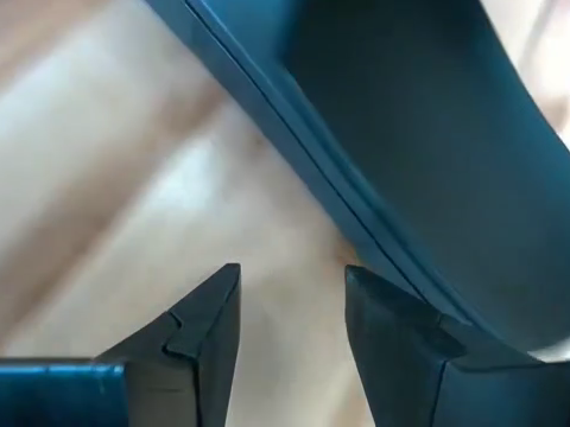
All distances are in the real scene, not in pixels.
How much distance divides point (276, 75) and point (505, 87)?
0.12 metres

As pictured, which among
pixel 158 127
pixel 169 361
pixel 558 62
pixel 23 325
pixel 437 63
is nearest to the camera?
pixel 169 361

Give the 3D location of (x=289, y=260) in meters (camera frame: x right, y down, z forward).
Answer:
(0.001, 0.014, 0.117)

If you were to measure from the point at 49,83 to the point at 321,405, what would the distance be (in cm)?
11.7

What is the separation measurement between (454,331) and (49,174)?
0.10 meters

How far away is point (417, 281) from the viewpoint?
0.417ft

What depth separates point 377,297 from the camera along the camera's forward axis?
0.08 metres

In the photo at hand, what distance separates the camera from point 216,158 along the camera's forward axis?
0.365 feet

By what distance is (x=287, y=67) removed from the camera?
4.53 inches

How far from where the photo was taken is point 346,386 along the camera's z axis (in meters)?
0.12

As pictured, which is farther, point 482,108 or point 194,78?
point 482,108

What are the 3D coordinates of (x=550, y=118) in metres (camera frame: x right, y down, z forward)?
(0.129, -0.047, 0.193)

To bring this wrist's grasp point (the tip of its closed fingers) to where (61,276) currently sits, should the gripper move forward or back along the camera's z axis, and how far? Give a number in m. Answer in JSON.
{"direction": "back", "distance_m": 0.021}

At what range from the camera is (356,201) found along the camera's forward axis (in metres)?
0.12

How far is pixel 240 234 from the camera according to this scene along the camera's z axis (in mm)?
111

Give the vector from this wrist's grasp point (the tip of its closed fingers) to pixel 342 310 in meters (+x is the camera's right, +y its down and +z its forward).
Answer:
(0.014, 0.011, 0.014)

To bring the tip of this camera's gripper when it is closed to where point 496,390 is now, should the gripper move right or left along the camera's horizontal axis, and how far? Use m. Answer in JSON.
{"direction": "right", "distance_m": 0.022}

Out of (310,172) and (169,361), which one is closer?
(169,361)

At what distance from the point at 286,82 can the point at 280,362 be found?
8.2cm

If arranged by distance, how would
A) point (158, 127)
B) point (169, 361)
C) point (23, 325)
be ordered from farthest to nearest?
1. point (158, 127)
2. point (23, 325)
3. point (169, 361)

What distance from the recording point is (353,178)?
11.8cm

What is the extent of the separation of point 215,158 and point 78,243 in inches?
1.70

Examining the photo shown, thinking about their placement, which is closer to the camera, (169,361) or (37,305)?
(169,361)

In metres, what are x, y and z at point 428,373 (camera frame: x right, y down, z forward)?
(0.023, 0.026, 0.063)

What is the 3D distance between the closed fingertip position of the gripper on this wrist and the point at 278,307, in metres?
0.01

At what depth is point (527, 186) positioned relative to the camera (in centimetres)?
16.4

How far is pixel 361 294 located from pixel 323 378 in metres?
0.04
